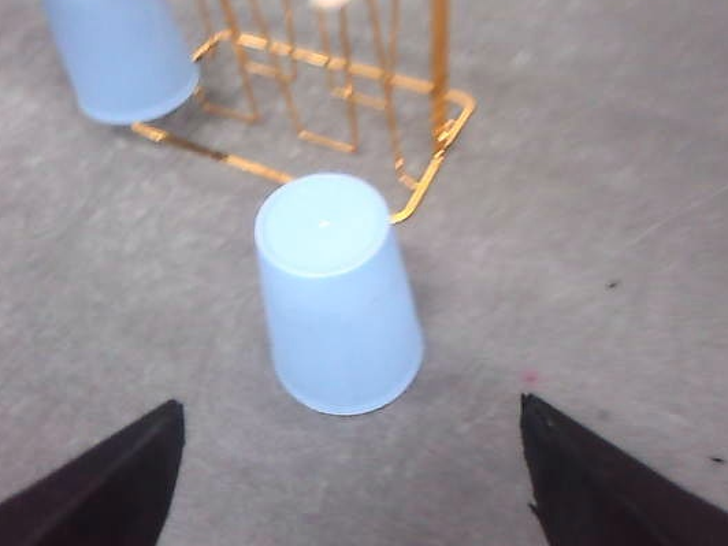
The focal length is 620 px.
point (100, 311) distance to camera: 36.6 cm
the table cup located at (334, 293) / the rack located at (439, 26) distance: 17.3 cm
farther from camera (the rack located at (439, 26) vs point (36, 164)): point (36, 164)
